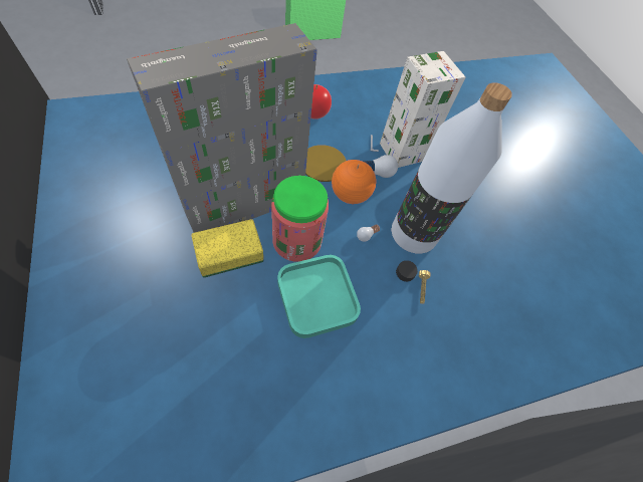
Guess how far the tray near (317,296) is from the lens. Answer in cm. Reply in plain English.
The estimated depth of the tray near (317,296) from the camera is 61.3 cm.
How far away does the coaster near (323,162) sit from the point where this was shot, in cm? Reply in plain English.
The depth of the coaster near (323,162) is 75.7 cm.
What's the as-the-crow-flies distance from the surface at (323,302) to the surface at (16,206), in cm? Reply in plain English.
In the real scene, the surface at (323,302) and the surface at (16,206) are separated by 50.3 cm, point to point.
